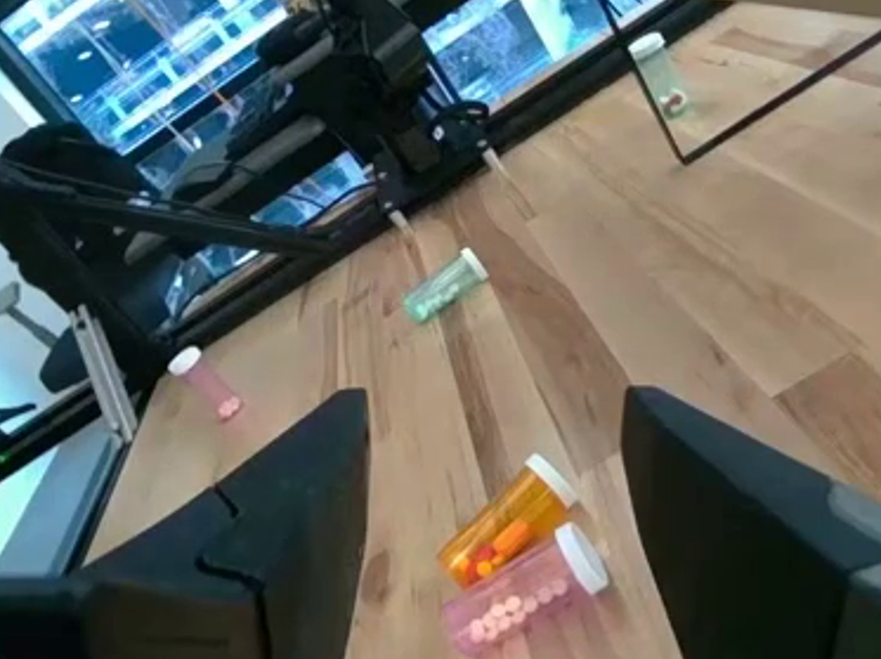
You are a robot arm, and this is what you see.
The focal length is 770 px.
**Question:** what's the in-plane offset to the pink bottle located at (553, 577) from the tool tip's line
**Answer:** Right 3.6 cm, down 16.0 cm.

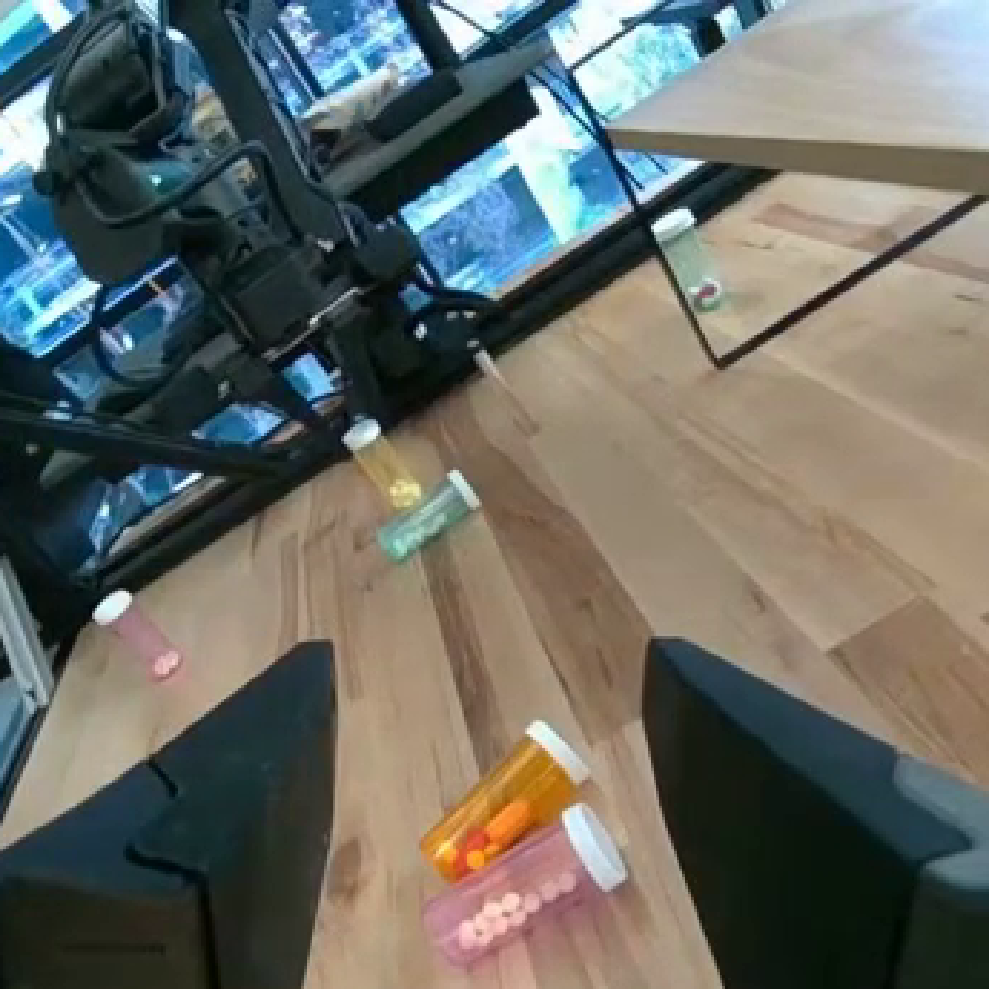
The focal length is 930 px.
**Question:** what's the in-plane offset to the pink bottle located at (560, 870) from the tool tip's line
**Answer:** Right 3.6 cm, down 15.9 cm.

